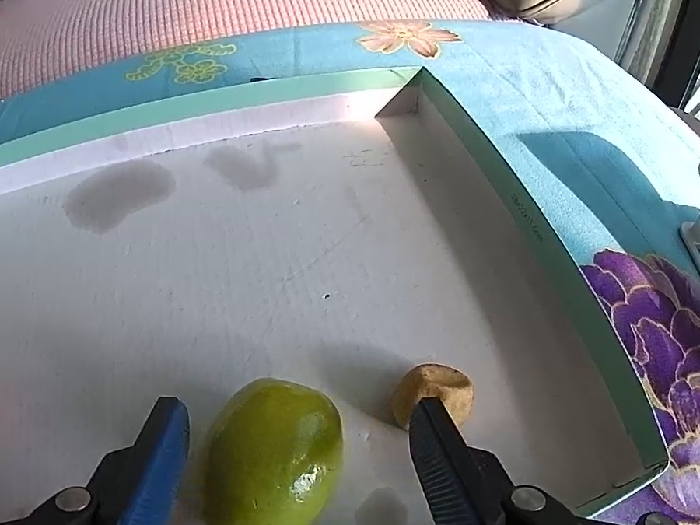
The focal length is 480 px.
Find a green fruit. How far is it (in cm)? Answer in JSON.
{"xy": [274, 466], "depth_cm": 11.3}
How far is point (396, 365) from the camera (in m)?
0.171
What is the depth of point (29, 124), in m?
0.289
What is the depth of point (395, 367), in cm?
17.0
